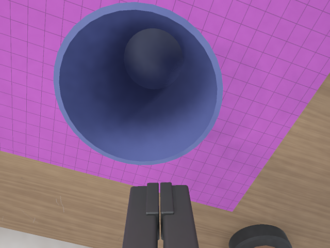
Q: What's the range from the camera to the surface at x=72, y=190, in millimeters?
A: roughly 295 millimeters
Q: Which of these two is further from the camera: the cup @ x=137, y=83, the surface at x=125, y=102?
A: the cup @ x=137, y=83
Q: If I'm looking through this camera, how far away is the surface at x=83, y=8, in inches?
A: roughly 7.4 inches
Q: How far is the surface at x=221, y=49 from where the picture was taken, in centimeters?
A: roughly 20.1 centimeters
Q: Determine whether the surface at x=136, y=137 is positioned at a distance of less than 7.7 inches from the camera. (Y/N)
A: Y
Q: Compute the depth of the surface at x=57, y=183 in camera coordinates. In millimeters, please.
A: roughly 289 millimeters
